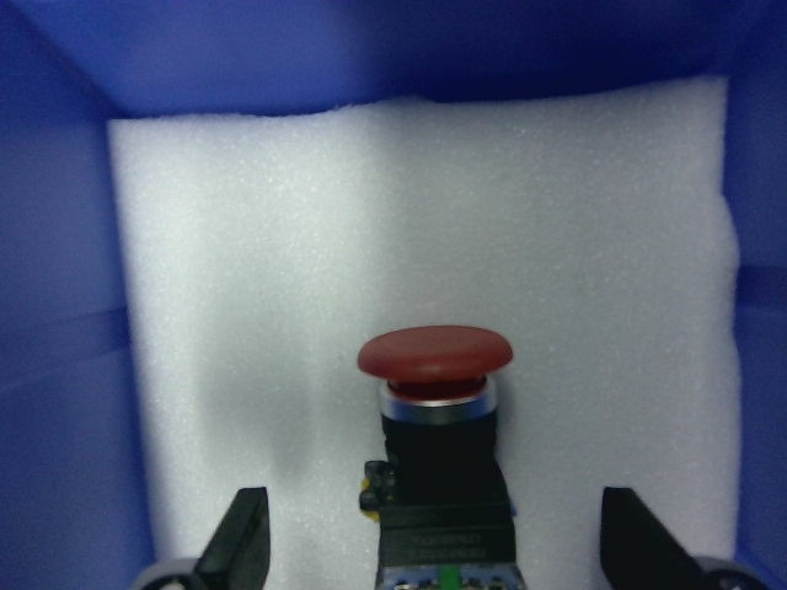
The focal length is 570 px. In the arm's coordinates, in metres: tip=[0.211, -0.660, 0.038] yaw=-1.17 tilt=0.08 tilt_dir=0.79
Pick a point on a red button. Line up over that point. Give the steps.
Red button: pixel (433, 353)
Where the gripper would land: (441, 501)
Offset right in the picture ~ -0.002 m
Offset up in the picture ~ 0.046 m
Picture right, in the arm's axes = (cos(yaw), sin(yaw)) = (cos(-1.17), sin(-1.17)) = (0.390, -0.921)
Picture up, in the arm's axes = (-sin(yaw), cos(yaw)) = (0.921, 0.390)
Move = offset right * picture right + offset up * picture up = -0.002 * (0.390, -0.921) + 0.046 * (0.921, 0.390) = (0.042, 0.020) m
Target = tip + move = (0.211, -0.660) + (0.042, 0.020) = (0.253, -0.640) m
Length of the move = sqrt(0.042**2 + 0.020**2) = 0.047 m
Lined up before moving (within 0.02 m)? 0.047 >= 0.02, so no
